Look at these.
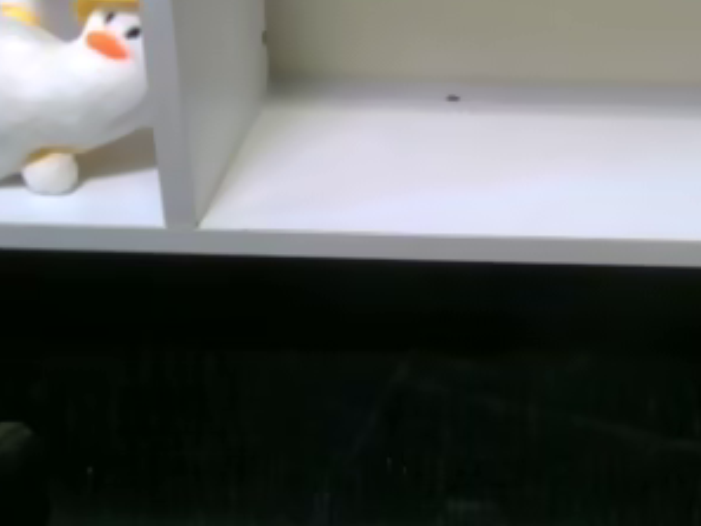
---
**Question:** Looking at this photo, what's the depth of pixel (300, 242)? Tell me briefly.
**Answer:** 13 inches from the camera.

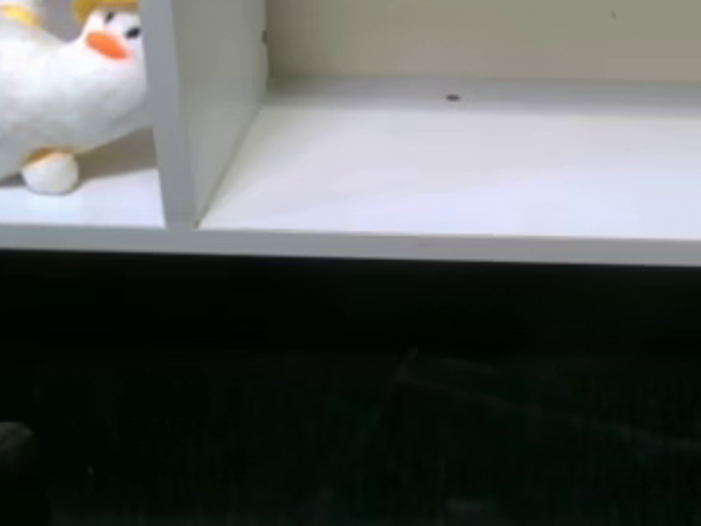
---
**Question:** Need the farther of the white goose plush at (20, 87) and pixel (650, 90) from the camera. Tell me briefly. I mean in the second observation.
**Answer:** Pixel (650, 90) is deeper.

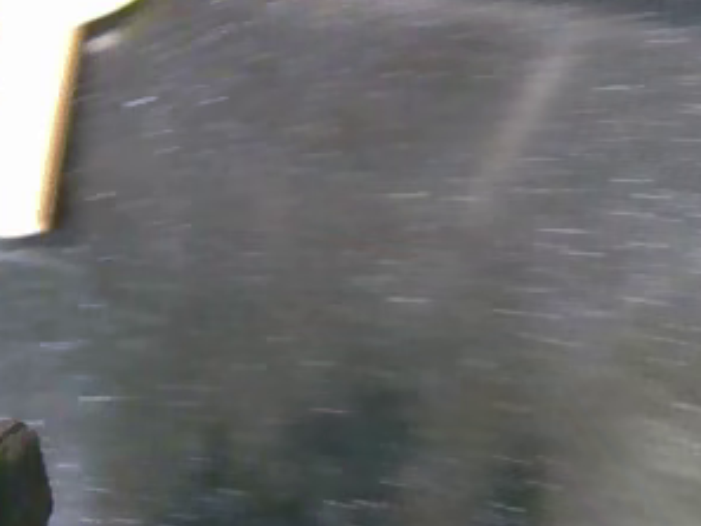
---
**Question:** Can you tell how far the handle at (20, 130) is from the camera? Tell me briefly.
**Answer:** 7 inches from the camera.

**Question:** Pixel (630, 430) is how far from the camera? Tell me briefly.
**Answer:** Around 7 inches.

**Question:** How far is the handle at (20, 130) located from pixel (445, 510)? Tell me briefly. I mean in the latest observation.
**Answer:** About 5 inches.

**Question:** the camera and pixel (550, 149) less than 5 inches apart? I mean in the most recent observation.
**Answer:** no

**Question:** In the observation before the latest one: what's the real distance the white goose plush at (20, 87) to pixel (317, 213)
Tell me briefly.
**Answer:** Close to 5 inches.

